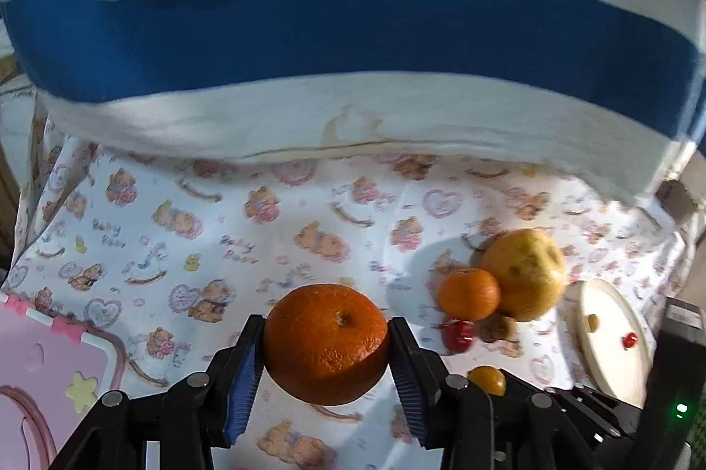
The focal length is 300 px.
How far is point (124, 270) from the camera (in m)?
0.228
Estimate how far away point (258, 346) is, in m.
0.101
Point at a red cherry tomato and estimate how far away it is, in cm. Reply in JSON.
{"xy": [460, 332], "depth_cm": 21.0}
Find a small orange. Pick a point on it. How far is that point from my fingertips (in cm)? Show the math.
Where the fingertips would meet: at (323, 323), depth ≈ 13.1 cm
Small orange: at (324, 337), depth ≈ 9.7 cm
Ahead = object depth − fingertip depth = 9.7 − 13.1 = -3.4 cm
Right of the fingertips ≈ 0.0 cm
Down from the fingertips ≈ -0.4 cm
Distance = √(ahead² + right² + down²) = √((-3.4)² + 0.0² + (-0.4)²) = 3.4 cm
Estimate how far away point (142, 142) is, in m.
0.125
